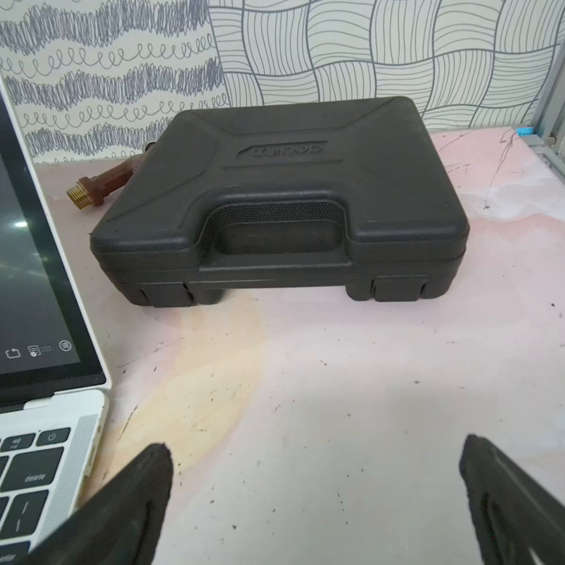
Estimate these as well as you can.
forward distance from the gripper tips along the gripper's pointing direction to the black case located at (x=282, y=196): 14.7 centimeters.
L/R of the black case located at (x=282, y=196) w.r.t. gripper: Left.
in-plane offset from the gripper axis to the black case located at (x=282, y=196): 2.3 centimeters left, then 3.8 centimeters up.
